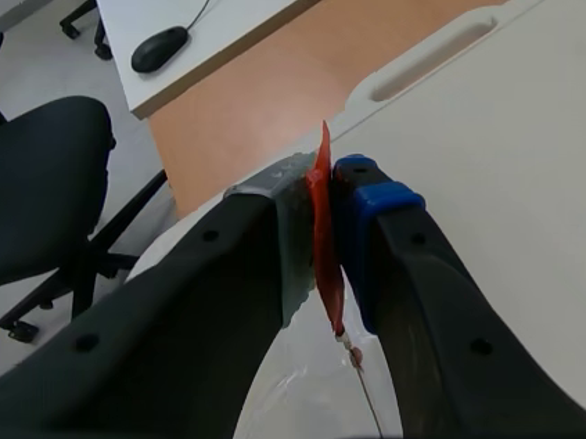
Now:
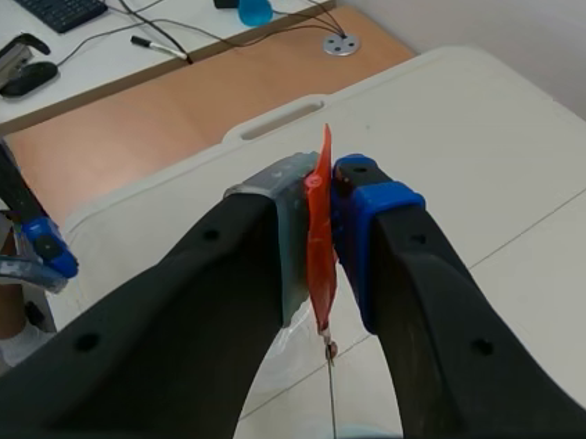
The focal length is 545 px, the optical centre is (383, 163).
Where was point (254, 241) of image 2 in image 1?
on the gripper
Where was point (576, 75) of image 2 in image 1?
out of view
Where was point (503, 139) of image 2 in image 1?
out of view
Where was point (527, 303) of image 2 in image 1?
out of view
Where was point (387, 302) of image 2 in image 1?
on the gripper
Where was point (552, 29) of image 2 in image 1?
out of view
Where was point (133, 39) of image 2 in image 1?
out of view
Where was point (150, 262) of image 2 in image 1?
hidden
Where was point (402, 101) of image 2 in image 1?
out of view
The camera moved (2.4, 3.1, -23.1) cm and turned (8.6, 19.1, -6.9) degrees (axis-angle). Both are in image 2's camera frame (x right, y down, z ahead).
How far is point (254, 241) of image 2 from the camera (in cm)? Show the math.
In image 1: it moves with the camera, so can't triangulate
Estimated depth ≈ 9.4 cm
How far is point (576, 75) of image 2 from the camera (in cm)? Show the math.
In image 1: out of view, so can't triangulate
Estimated depth ≈ 77.4 cm
